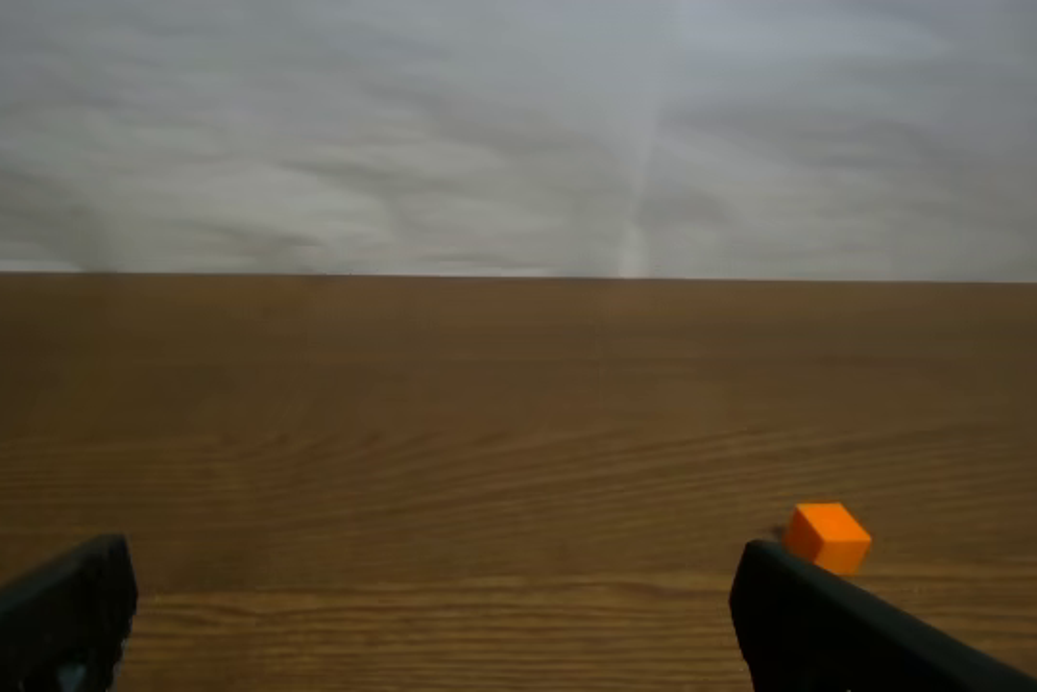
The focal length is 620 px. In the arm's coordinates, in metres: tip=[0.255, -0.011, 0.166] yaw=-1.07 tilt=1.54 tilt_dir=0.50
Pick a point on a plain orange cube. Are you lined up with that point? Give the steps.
Plain orange cube: at (826, 535)
Where the gripper would land, going straight down: below the image
Offset right in the image ≈ 0.201 m
Offset up in the image ≈ 0.178 m
Image right, in the arm's axes = (cos(yaw), sin(yaw)) = (cos(-1.07), sin(-1.07)) = (0.480, -0.877)
Image up, in the arm's axes = (-sin(yaw), cos(yaw)) = (0.877, 0.480)
Move = offset right × image right + offset up × image up = 0.201 × (0.480, -0.877) + 0.178 × (0.877, 0.480) = (0.253, -0.091) m
Target = tip + move = (0.255, -0.011) + (0.253, -0.091) = (0.508, -0.102) m
Length of the move = √(0.253² + (-0.091)²) = 0.269 m
Lined up (within 0.02 m)? 0.269 ≥ 0.02, so no
